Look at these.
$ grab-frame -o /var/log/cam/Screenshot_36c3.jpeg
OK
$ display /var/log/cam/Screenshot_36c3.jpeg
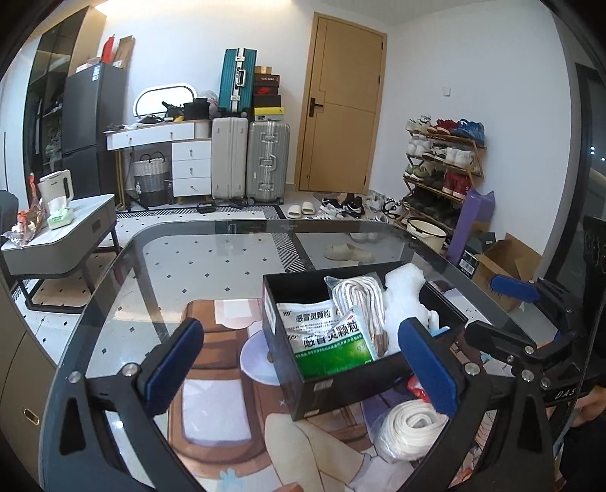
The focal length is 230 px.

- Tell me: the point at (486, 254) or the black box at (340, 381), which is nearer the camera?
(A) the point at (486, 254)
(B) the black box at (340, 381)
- B
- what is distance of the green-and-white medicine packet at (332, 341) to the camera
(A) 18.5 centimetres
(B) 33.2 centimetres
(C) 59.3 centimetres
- A
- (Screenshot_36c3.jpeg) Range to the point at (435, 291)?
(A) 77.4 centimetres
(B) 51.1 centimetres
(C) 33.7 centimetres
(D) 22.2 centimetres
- D
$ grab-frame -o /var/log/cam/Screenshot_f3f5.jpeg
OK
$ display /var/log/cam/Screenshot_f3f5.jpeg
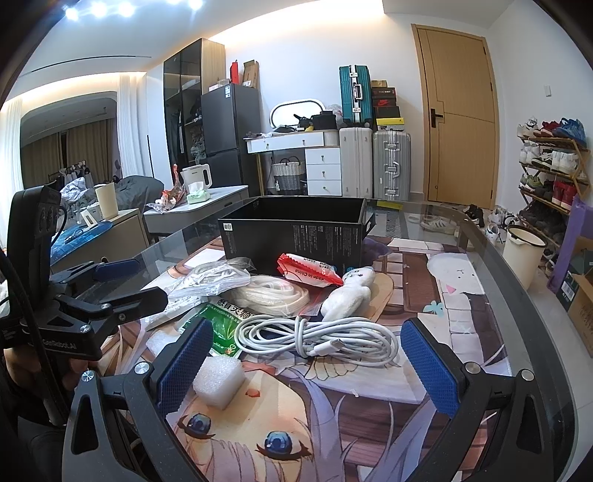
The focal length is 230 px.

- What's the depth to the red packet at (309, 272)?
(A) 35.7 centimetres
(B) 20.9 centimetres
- B
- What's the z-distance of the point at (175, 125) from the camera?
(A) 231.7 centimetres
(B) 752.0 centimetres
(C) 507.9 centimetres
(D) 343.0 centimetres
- A
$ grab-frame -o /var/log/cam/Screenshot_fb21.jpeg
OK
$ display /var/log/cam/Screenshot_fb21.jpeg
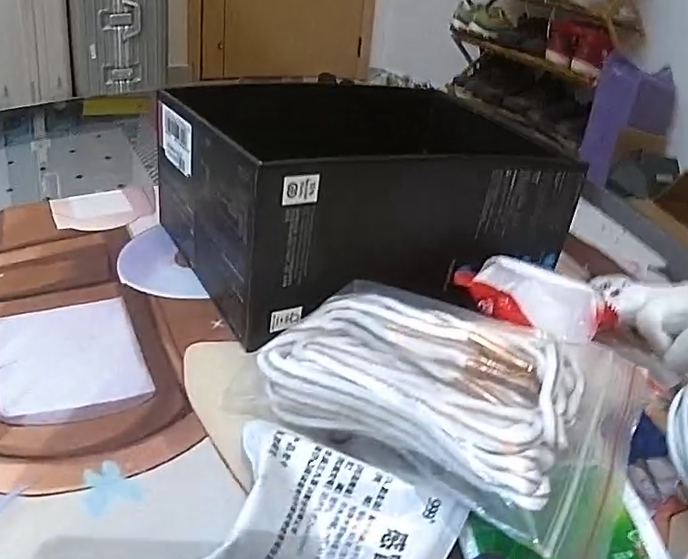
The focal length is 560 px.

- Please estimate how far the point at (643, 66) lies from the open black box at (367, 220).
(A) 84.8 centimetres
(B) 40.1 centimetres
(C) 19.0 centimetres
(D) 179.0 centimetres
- D
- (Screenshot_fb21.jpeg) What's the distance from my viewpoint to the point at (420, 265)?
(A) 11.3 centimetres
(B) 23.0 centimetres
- B
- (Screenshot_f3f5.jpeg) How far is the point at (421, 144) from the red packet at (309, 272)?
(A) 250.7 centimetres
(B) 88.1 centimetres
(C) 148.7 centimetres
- A
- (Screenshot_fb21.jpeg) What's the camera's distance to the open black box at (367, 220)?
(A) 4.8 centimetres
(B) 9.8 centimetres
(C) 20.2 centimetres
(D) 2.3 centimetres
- C
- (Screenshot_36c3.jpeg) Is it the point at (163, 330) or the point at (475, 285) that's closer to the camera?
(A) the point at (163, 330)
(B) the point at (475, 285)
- A
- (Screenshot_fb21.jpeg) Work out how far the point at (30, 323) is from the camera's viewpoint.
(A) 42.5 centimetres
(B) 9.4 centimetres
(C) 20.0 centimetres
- C
